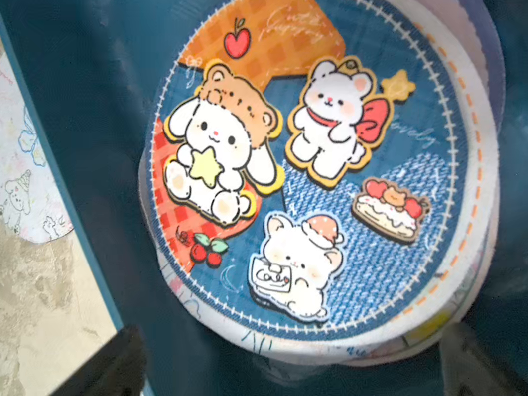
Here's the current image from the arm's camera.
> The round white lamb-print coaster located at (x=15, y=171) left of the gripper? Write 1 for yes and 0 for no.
1
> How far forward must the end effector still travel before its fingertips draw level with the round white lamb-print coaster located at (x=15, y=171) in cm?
21.8 cm.
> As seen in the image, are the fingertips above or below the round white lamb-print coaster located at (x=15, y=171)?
Below.
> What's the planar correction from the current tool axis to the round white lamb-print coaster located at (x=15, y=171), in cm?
Left by 26.9 cm, down by 6.6 cm.
